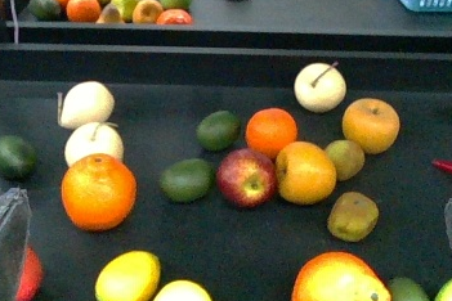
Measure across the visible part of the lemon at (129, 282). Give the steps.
Actual size ≈ 6.0 cm
Edges: (109, 262), (148, 300)
Apparent size = √((148 − 109)² + (300 − 262)²) = 54 px
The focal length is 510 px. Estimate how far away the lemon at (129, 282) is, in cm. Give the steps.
Distance from the camera = focal length × actual size / apparent size = 510 × 6.0 / 54 = 56.7 cm
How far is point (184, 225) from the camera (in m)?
0.681
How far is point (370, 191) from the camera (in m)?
0.742
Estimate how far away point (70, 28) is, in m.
1.132
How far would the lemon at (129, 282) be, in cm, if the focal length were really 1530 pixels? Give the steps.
Distance from the camera = focal length × actual size / apparent size = 1530 × 6.0 / 54 = 170.0 cm
